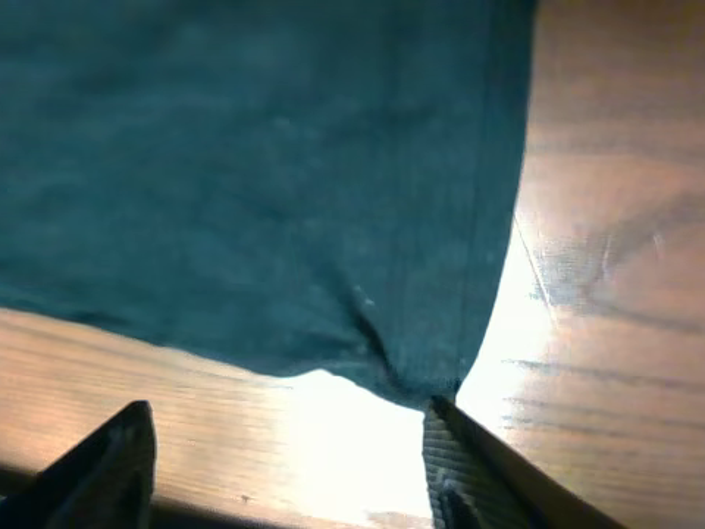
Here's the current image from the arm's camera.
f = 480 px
<question>How far must the end effector travel sideways and vertically to aim directly at the black cloth at (203,175)? [meters] A rough figure will do.</question>
<answer>left by 0.03 / up by 0.03</answer>
<question>What's the forward offset of the black cloth at (203,175) from the fingertips along the tool axis? [meters] A rough figure will do.</question>
<answer>0.10</answer>
